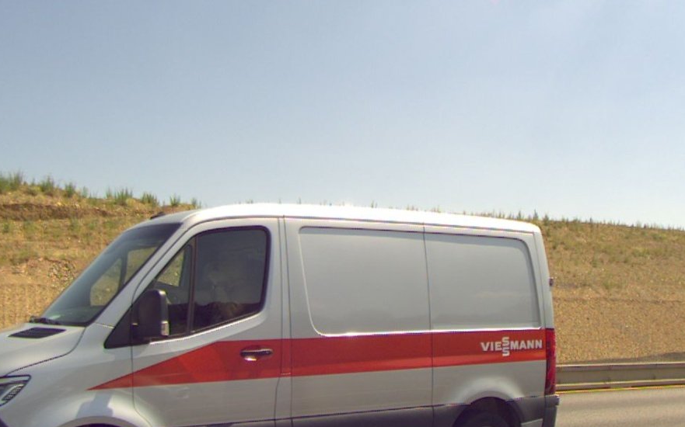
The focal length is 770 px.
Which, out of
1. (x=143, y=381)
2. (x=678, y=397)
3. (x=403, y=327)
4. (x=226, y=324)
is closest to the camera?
(x=143, y=381)

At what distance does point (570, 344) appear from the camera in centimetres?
691

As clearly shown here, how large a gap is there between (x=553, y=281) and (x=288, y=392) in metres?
2.89

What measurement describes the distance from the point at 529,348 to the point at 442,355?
37.9 inches

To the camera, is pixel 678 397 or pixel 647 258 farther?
pixel 647 258

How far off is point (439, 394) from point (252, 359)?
1.64m

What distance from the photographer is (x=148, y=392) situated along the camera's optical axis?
4.88 meters

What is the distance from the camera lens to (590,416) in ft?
23.0

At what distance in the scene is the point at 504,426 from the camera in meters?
6.45

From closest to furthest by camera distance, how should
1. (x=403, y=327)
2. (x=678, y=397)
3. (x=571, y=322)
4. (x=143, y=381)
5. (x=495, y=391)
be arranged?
(x=143, y=381) < (x=403, y=327) < (x=495, y=391) < (x=571, y=322) < (x=678, y=397)

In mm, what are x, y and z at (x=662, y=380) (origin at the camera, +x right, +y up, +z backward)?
(7125, -3565, -16937)

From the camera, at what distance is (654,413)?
11275 millimetres

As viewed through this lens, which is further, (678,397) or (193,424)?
(678,397)

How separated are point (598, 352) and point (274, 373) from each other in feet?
11.1

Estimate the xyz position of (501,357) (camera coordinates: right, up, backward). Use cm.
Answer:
(136, -118, -647)

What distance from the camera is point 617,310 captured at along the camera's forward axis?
55442mm

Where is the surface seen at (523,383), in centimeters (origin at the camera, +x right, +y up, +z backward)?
(156, -141, -653)

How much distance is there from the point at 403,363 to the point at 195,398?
5.68 ft

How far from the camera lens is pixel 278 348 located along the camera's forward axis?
17.5ft

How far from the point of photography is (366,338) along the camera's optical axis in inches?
228

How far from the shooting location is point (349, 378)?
5705 mm

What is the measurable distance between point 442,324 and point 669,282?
2516 inches

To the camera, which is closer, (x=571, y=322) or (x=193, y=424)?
(x=193, y=424)
